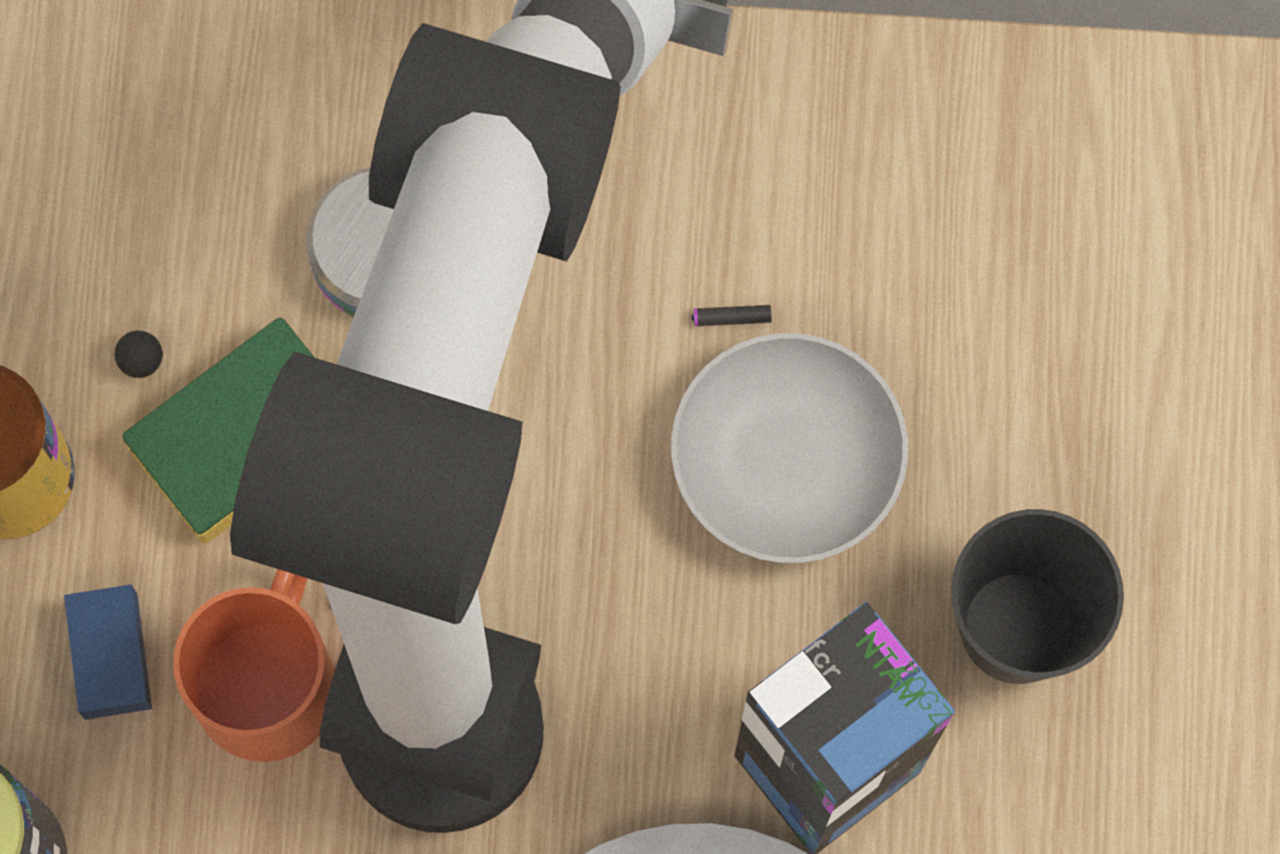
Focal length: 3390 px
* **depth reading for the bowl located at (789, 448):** 1.90 m
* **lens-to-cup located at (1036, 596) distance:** 1.88 m
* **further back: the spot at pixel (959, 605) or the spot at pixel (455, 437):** The spot at pixel (959, 605)
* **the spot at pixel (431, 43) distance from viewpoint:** 1.51 m
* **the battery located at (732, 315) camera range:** 1.91 m
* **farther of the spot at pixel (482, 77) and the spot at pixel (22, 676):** The spot at pixel (22, 676)
